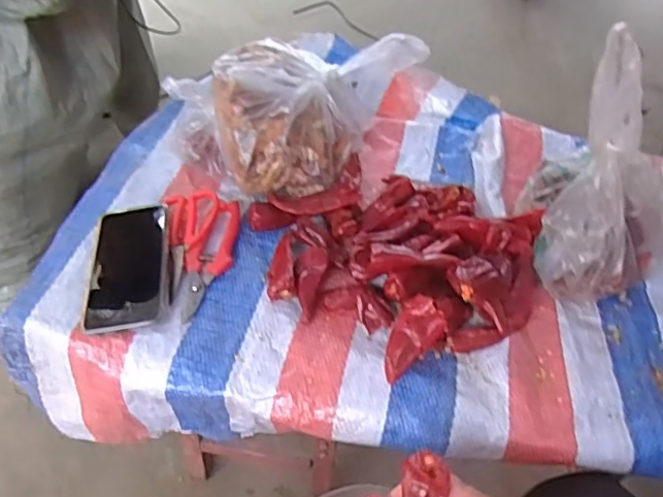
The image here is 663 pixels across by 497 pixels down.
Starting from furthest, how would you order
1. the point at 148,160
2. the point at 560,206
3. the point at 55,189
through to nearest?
the point at 55,189, the point at 148,160, the point at 560,206

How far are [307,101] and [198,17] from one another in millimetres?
1562

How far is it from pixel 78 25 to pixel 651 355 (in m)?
1.04

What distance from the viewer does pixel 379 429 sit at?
1.742ft

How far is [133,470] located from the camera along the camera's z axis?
97.9 centimetres

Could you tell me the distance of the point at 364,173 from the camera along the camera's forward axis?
0.77 meters

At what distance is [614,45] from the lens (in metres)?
0.52

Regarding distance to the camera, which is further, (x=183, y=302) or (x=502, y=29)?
(x=502, y=29)

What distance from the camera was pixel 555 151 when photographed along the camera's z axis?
787 mm

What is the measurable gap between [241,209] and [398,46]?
274 mm

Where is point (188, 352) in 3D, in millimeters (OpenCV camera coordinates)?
(-134, 97, 564)

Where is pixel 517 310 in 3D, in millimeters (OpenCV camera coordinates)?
(180, 60, 591)

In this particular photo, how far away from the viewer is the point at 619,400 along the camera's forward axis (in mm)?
551

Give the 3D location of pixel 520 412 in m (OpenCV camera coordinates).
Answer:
(0.165, 0.144, 0.533)

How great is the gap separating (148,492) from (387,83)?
73.5 centimetres

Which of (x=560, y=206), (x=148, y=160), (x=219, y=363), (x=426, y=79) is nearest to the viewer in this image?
(x=219, y=363)

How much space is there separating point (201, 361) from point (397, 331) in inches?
7.29

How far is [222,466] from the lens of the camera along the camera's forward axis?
980 mm

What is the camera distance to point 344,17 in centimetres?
207.5

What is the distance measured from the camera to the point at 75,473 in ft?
3.17

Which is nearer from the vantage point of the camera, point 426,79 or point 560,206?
point 560,206

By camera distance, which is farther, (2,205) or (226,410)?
(2,205)

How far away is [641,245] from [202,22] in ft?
5.87
